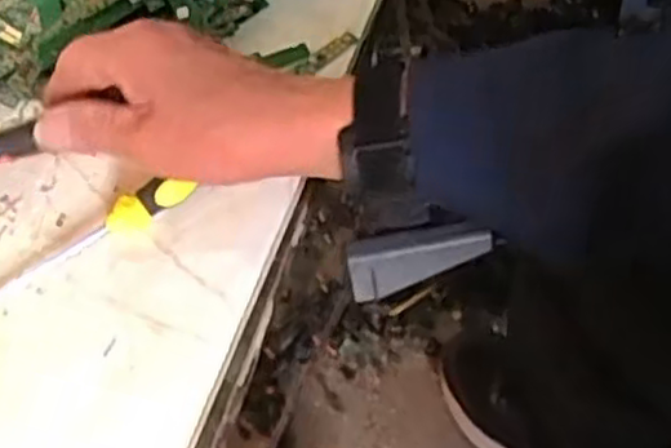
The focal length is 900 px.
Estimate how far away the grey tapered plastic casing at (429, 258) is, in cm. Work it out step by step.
Edges: (348, 276), (493, 236)
Real span ~ 6.8 cm
Span in the image = sqrt((493 - 348)**2 + (276 - 236)**2) = 150 px
Depth = focal length * real span / span in the image = 900 * 6.8 / 150 = 40.8 cm
